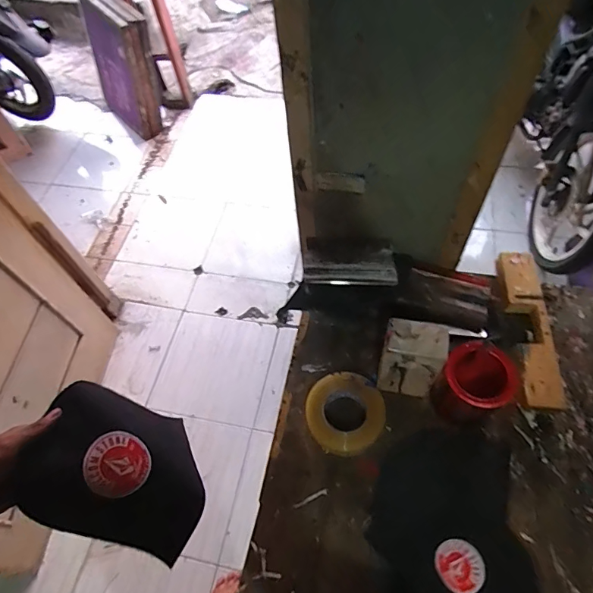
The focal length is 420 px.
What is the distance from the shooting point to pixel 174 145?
235.2 cm

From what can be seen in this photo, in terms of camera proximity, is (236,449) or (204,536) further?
(236,449)

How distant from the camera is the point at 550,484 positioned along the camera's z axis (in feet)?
2.379

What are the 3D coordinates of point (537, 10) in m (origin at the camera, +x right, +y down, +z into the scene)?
(0.316, -0.376, 0.557)

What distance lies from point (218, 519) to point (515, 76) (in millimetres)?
1363

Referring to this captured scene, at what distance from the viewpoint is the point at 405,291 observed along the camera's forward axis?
2.948ft

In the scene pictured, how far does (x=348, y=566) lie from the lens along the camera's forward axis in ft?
2.268

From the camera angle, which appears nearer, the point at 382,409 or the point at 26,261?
the point at 382,409

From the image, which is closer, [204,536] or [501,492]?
[501,492]

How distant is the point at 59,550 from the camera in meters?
1.265

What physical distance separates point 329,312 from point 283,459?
31.3cm

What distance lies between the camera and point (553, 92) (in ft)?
5.661

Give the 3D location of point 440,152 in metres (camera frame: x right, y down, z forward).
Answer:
(0.247, -0.247, 0.728)

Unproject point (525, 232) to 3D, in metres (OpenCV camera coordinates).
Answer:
(0.974, -0.272, 1.802)

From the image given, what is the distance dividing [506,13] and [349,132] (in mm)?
268

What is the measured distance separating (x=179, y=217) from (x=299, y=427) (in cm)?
156.6

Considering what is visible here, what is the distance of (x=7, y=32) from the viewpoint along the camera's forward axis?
6.182ft

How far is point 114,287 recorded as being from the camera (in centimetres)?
181.7

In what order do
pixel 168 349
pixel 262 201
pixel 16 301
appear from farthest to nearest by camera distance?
pixel 262 201 > pixel 168 349 > pixel 16 301

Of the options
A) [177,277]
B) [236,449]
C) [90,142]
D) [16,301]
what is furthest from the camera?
[90,142]

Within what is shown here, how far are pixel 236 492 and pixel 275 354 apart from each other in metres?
0.488

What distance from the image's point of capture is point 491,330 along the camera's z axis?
0.871 metres

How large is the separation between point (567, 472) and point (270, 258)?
131.5 centimetres
